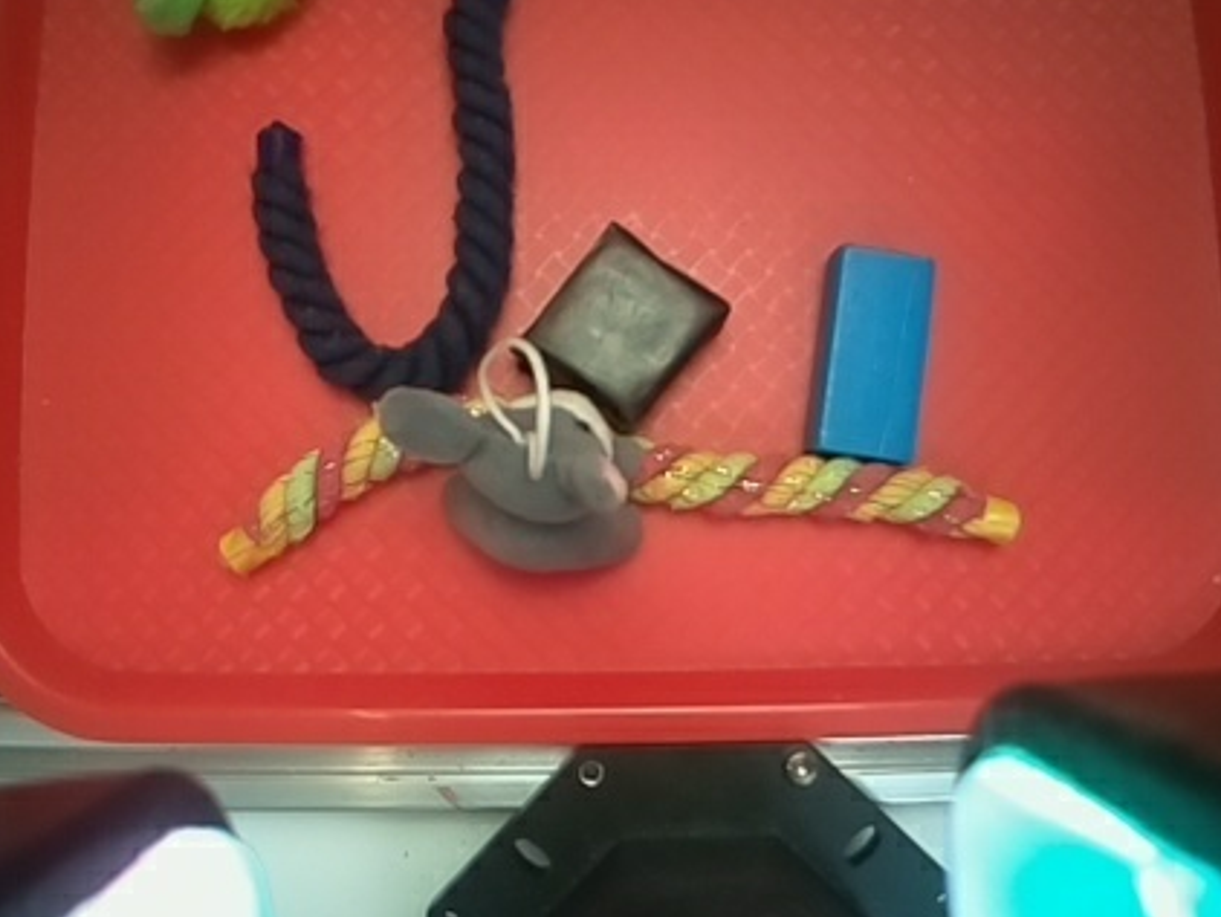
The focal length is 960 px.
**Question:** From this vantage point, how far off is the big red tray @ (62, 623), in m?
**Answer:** 0.282 meters or so.

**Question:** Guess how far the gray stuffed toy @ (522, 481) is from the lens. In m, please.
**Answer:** Its depth is about 0.240 meters.

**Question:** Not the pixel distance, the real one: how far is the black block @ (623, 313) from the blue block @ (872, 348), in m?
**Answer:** About 0.072 meters.

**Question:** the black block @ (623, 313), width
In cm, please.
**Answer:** 4.1 centimeters wide.

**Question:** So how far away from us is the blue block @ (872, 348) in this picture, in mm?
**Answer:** About 271 millimeters.

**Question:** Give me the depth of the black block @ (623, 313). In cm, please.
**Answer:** Its depth is about 26.3 centimeters.

